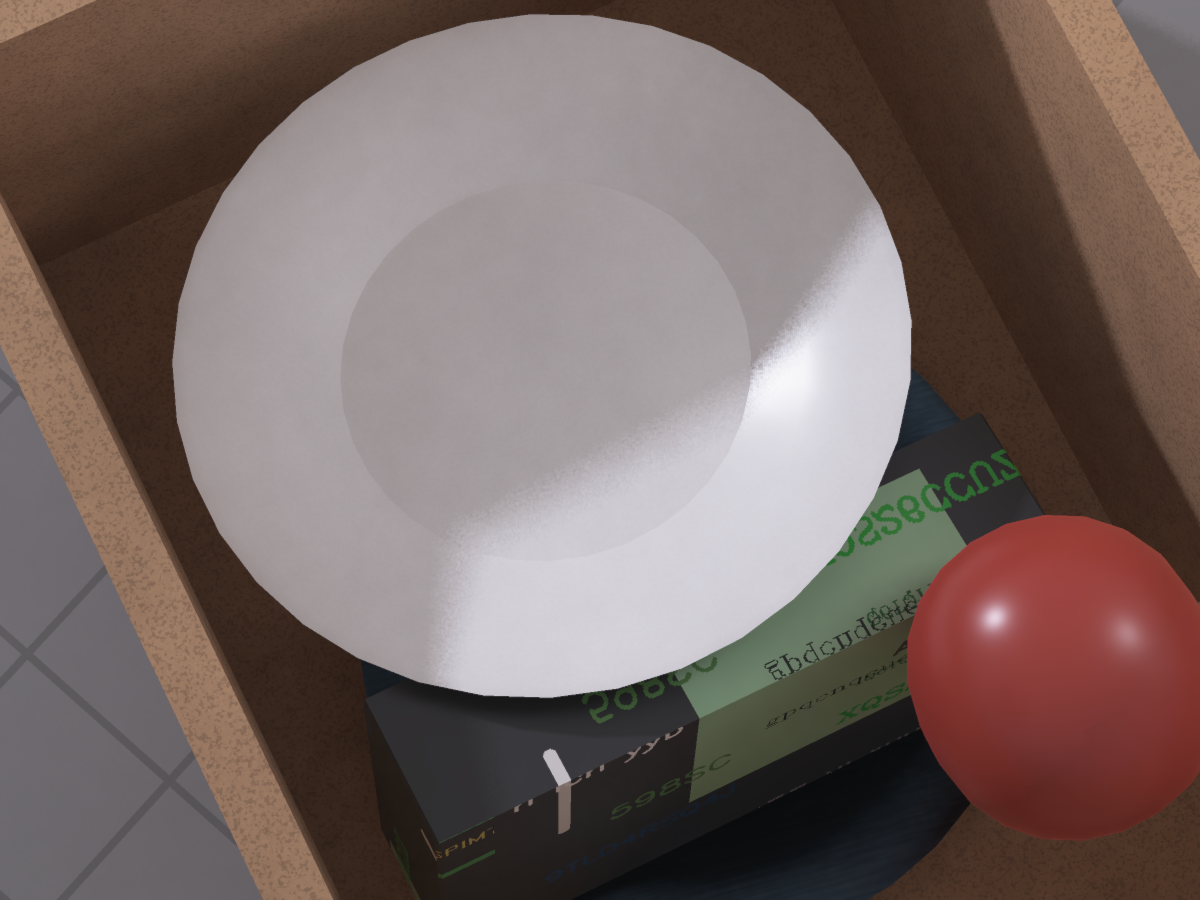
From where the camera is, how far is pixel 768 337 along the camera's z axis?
76.9cm

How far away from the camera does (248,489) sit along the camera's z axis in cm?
75.3

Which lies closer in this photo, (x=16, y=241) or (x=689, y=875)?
(x=16, y=241)

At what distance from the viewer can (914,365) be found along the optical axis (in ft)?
2.861

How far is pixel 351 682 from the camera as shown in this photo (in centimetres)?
84.8

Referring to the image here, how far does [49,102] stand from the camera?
2.478 feet

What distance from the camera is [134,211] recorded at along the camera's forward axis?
2.831 ft

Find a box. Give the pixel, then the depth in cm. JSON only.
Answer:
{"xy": [690, 726], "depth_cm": 73.4}

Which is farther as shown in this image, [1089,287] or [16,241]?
[1089,287]

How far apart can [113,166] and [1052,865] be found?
1.020ft

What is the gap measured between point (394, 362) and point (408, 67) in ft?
0.247

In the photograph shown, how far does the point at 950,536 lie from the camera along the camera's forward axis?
0.754 metres

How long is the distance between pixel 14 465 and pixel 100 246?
0.214 feet

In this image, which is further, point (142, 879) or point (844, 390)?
point (142, 879)

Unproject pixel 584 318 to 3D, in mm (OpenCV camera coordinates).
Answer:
(-4, -32, 777)

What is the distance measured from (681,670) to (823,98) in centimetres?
21.7

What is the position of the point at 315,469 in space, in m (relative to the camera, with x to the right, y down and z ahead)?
(-0.069, 0.005, 0.761)

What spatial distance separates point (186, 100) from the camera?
800 millimetres
